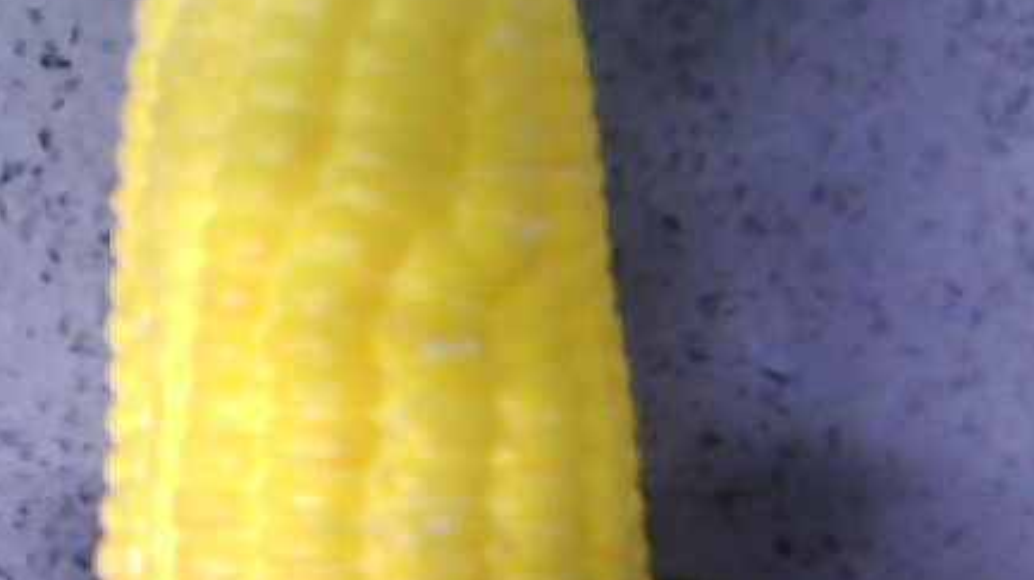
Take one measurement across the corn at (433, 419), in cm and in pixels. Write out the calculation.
Physical span ≈ 4.3 cm
Endpoints: (110, 426), (631, 415)
Span in the image = √((631 - 110)² + (426 - 415)²) = 521 px
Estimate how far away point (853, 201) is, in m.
0.14
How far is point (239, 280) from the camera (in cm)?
8.7
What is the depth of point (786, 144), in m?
0.14
